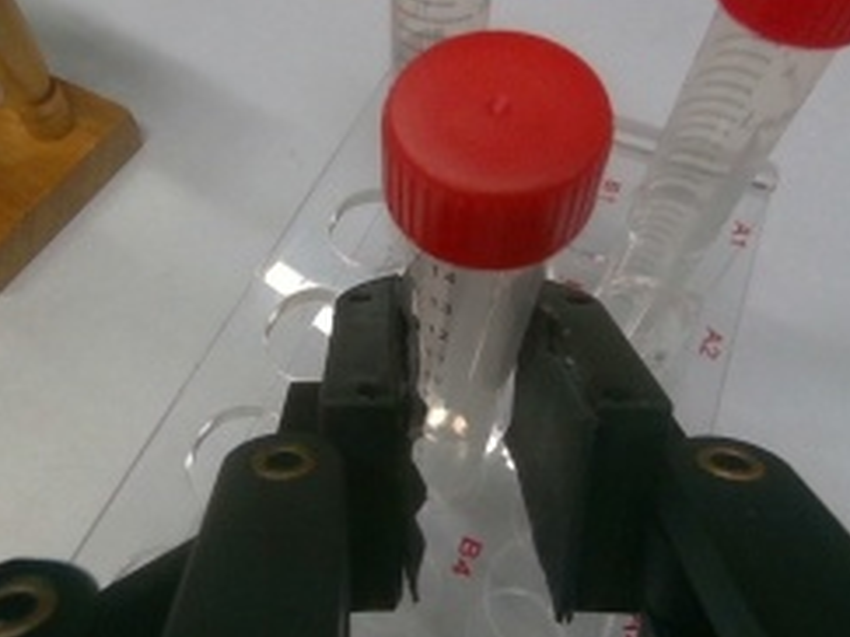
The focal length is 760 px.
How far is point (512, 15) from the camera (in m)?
0.275
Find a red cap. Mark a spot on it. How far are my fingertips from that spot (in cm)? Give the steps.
Where the fingertips would meet: at (447, 348), depth ≈ 11.2 cm
Red cap: at (498, 120), depth ≈ 5.4 cm
Forward = object depth - fingertip depth = 5.4 - 11.2 = -5.8 cm
Right of the fingertips ≈ -0.1 cm
Down from the fingertips ≈ -2.0 cm
Total distance = sqrt(forward^2 + right^2 + down^2) = sqrt((-5.8)^2 + (-0.1)^2 + (-2.0)^2) = 6.1 cm
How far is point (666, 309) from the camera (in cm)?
12.8
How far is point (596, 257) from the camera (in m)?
0.135
